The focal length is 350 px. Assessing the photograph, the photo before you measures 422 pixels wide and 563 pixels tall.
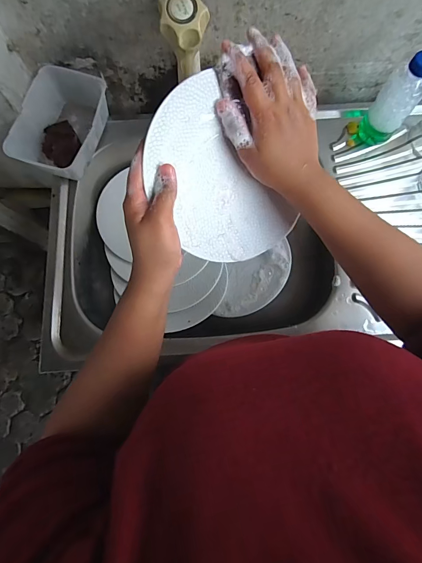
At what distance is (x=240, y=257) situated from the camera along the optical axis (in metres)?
0.411

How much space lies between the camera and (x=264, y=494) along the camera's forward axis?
20.0cm

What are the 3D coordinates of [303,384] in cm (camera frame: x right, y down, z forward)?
(6.5, 7.1, 24.9)

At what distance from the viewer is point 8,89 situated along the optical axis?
19.56 inches

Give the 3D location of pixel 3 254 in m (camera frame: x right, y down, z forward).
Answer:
(-0.866, -0.121, 1.498)

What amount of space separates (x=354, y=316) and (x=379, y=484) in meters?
0.368

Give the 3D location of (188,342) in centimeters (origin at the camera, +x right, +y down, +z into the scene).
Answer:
(-3.3, 9.2, 55.7)

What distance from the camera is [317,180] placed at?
1.178ft

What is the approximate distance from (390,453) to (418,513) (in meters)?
0.029

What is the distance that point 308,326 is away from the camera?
547 millimetres

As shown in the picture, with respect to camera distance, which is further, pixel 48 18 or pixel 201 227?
pixel 48 18

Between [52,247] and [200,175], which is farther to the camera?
[52,247]

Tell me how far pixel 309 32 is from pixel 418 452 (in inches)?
21.08

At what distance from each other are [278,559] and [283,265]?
1.530 feet

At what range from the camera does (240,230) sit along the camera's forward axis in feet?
1.345

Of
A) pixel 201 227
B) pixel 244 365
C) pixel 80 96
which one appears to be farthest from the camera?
pixel 80 96

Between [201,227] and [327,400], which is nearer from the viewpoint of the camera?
[327,400]

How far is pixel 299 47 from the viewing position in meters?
0.504

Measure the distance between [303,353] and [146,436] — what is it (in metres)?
0.128

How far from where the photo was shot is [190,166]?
0.365 metres

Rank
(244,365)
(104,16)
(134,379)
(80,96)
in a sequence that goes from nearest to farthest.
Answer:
(244,365)
(134,379)
(104,16)
(80,96)

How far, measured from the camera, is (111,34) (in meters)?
0.488

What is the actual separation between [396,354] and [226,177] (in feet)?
0.805
